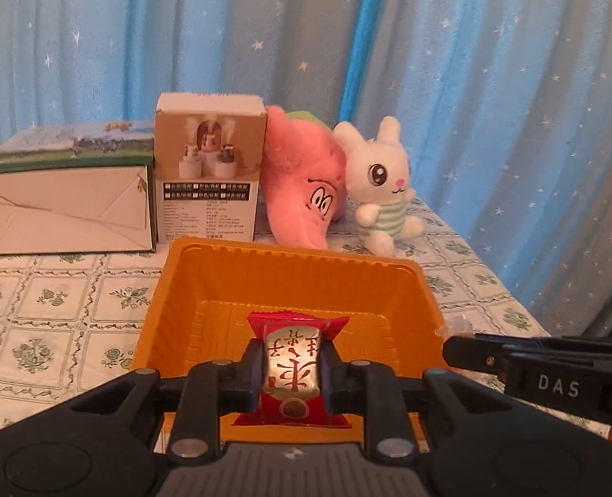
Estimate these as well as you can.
Question: how far is it the flat white box at [62, 209] to the orange plastic tray at [292, 270]
Use millimetres. No need to be exact.
Answer: 296 mm

Question: Looking at this photo, what's the depth of the upright product box at [208, 171] in millimetres? No need to be exact.
Answer: 413 mm

Question: Which one is deeper in the image, the pink plush at [306, 185] or the flat white box at [62, 209]?
Answer: The pink plush

Question: From the camera's point of view, which is nearer: the white bunny plush at [384, 185] or the red wrapped snack at [292, 368]?
Answer: The red wrapped snack

Question: Looking at this photo, what's the depth of the orange plastic tray at [292, 270] in millimetres? No need to be exact.
Answer: 372 mm

Question: The surface at [565, 194] or the surface at [285, 359], farther from camera?
Answer: The surface at [565, 194]

